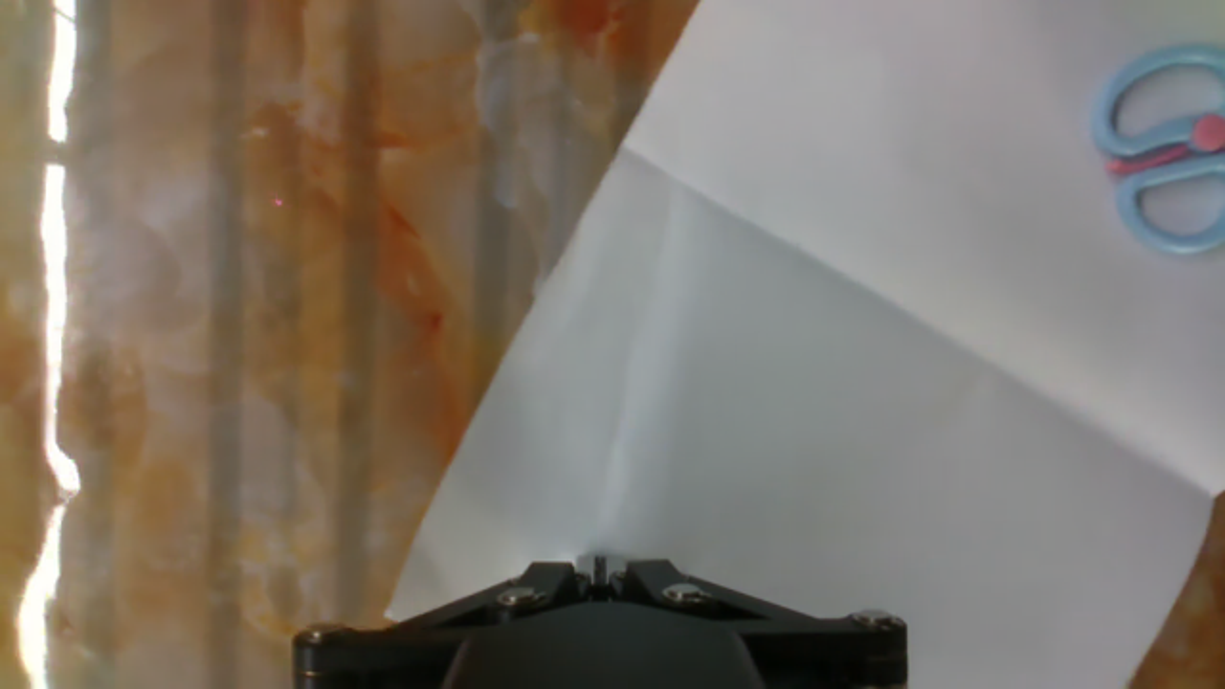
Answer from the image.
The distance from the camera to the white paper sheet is 10.2 inches.
